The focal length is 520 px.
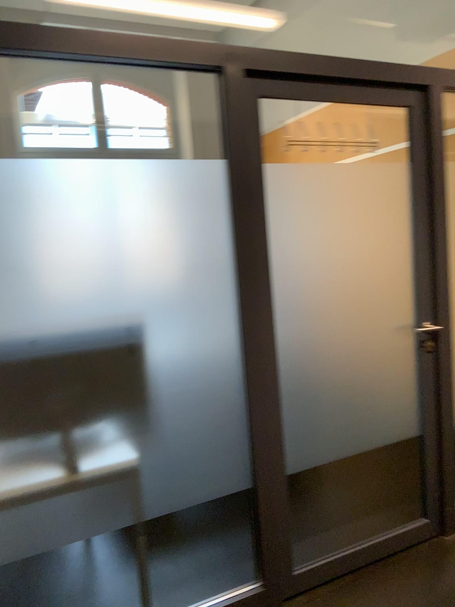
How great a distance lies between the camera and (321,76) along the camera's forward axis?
199 centimetres

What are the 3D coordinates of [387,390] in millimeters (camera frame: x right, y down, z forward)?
(709, 385, 2285)

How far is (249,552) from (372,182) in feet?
5.75

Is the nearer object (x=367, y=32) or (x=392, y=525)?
(x=392, y=525)

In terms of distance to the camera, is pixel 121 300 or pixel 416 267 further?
pixel 416 267

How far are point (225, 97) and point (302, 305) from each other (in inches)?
32.7

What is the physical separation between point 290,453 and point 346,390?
36cm

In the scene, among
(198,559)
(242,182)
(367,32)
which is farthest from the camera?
(367,32)

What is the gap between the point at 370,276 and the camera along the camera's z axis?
2.21 m

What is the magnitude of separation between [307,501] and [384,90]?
6.87 feet

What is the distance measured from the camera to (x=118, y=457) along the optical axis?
5.71 feet

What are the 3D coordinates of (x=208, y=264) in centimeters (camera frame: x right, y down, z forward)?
(-7, -14, 184)

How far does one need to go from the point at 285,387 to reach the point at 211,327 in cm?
42

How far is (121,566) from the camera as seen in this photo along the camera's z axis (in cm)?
234

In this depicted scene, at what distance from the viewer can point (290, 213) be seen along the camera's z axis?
2002 mm

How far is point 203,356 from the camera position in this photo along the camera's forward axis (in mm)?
1853

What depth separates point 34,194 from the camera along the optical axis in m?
1.58

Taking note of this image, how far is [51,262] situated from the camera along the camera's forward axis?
1.61m

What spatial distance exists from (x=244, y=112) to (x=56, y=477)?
140 centimetres

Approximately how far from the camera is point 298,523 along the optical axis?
103 inches

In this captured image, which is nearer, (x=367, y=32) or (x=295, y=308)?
(x=295, y=308)

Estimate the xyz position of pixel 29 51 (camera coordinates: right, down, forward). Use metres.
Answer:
(-0.58, -0.74, 1.52)

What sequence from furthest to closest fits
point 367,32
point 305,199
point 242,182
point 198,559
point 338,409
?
point 367,32
point 198,559
point 338,409
point 305,199
point 242,182
